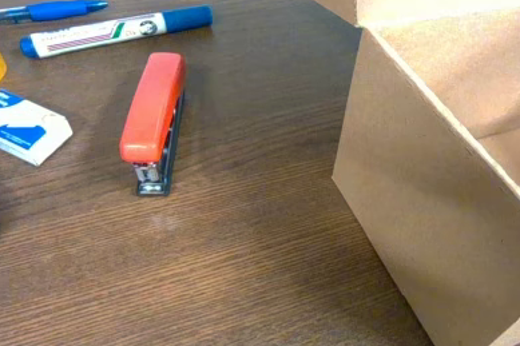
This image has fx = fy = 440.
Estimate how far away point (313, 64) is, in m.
0.334
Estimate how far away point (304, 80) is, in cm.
32.3
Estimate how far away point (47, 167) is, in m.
0.253
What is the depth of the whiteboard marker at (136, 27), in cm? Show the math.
Real size ≈ 13.7 cm
Edges: (22, 48), (211, 15)
Size in pixels = sqrt((211 - 22)^2 + (48 - 15)^2) = 192 px
Distance = focal length * real size / size in pixels = 440 * 13.7 / 192 = 31.4 cm
